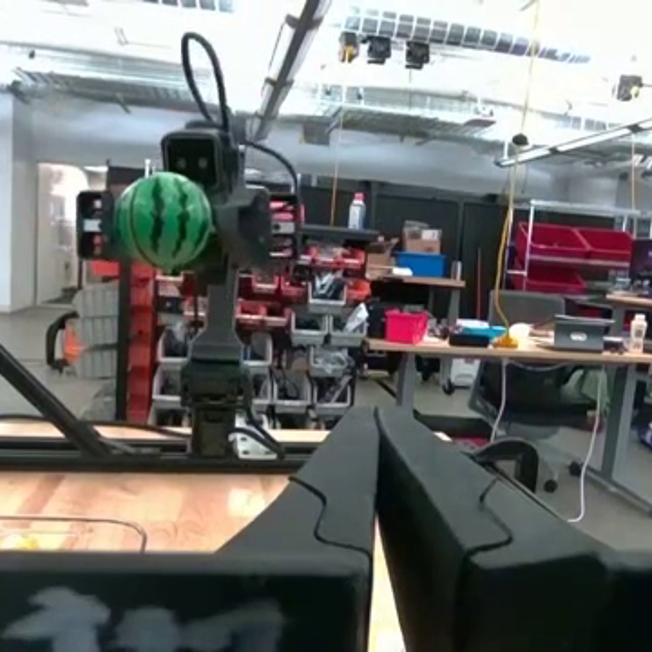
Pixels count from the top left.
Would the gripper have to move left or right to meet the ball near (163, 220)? Easy: left.
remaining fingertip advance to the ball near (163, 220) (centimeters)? I'd say 27.3 cm.
